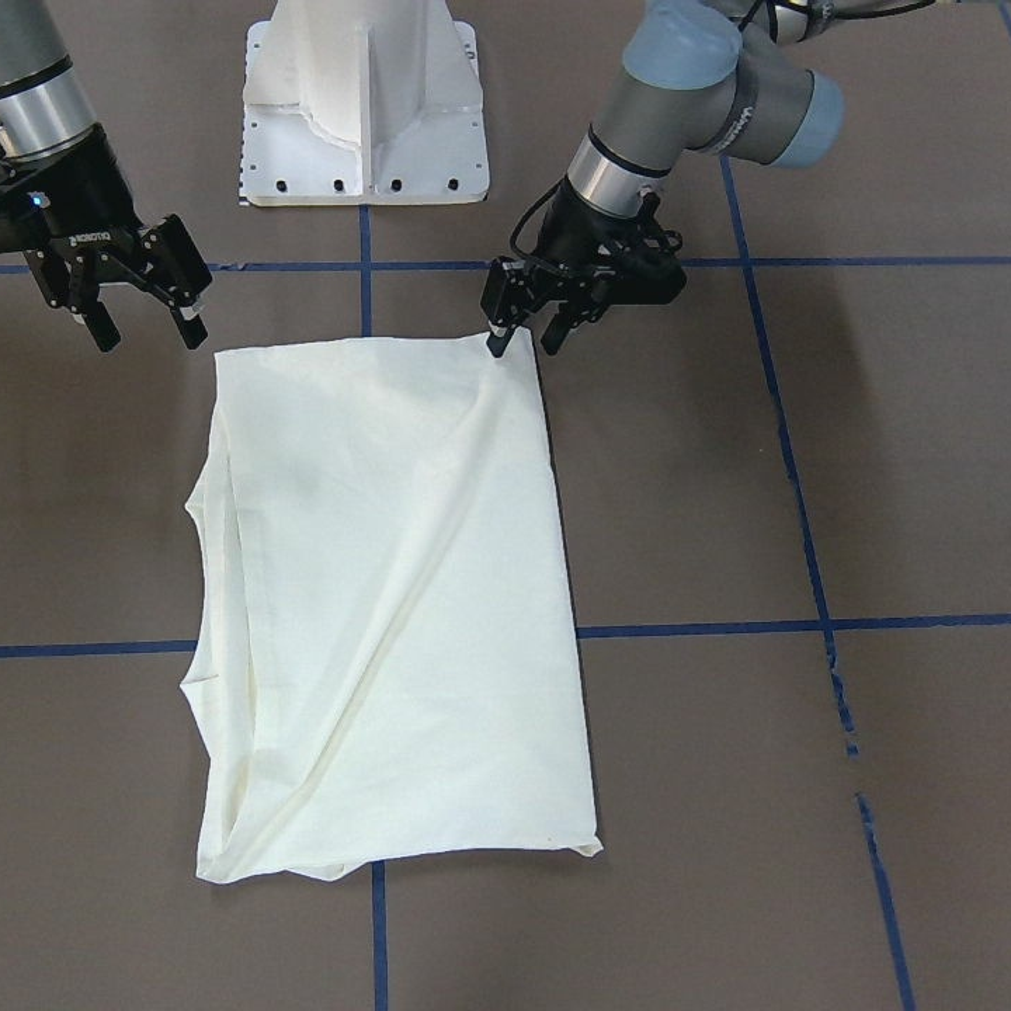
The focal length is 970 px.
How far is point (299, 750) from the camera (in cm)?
77.9
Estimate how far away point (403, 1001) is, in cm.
72.1
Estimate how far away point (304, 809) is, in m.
0.760
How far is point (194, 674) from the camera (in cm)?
80.9
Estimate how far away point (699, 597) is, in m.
0.862
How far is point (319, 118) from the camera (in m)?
1.039
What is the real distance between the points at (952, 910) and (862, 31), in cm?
100.1
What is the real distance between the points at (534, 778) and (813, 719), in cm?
25.1
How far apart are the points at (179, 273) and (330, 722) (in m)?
0.370
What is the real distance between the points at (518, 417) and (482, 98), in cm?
41.0
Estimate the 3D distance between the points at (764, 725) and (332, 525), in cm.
41.1
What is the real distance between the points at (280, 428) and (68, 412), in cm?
20.3
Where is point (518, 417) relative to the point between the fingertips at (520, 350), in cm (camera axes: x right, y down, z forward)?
-0.4, 6.9, -3.6
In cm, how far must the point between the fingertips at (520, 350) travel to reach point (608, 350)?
9.5
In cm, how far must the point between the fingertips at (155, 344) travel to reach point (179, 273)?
9.7
